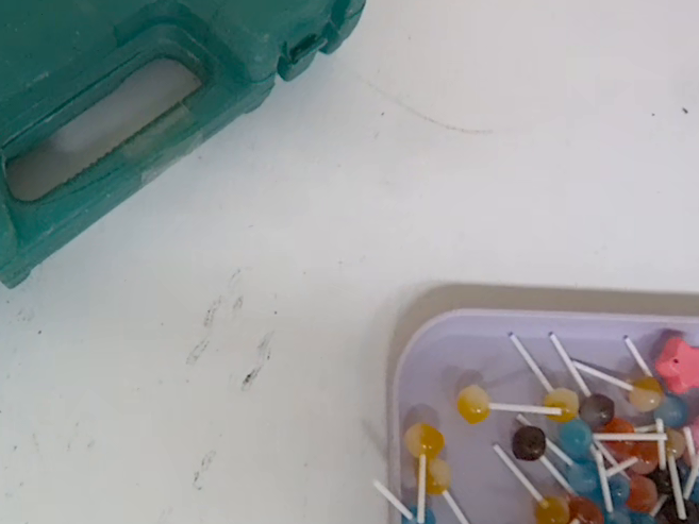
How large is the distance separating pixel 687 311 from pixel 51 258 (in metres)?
0.298

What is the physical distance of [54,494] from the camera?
0.863 ft

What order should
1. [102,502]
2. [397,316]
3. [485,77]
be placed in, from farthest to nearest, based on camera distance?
[485,77] → [397,316] → [102,502]

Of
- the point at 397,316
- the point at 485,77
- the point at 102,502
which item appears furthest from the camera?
the point at 485,77

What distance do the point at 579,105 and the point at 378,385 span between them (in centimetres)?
16.9

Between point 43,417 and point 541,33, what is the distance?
0.947ft

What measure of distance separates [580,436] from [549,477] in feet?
0.072

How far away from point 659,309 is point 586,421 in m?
0.070

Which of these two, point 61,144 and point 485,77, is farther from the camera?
point 485,77

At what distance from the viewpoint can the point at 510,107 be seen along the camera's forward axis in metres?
0.358

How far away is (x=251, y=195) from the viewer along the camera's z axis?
31.1cm

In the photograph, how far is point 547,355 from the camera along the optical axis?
13.16 inches

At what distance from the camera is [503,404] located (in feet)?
1.032

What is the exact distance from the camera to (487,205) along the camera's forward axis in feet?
1.128

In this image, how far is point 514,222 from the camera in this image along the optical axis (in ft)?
1.135

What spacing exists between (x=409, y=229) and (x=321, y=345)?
6.6cm

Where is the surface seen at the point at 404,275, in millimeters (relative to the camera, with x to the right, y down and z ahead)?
(23, 7, 324)

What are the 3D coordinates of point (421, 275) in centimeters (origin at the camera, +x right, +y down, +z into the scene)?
(3.1, 0.7, 32.7)

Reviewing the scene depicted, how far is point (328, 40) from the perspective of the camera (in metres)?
0.307

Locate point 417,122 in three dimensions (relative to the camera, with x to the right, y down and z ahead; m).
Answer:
(0.030, -0.060, 0.342)

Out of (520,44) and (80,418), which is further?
(520,44)

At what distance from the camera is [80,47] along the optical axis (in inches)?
9.77

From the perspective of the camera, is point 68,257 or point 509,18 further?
point 509,18
